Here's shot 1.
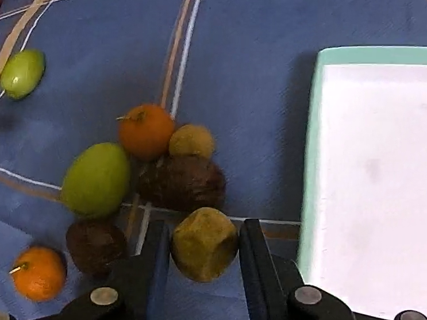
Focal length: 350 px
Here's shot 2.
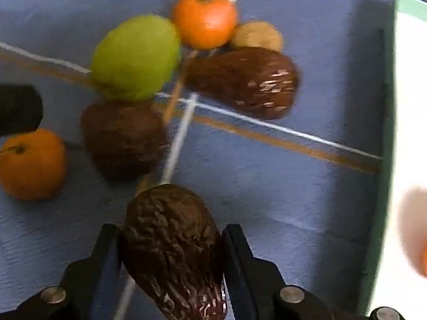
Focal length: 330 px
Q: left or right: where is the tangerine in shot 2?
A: left
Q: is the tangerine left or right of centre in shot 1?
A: left
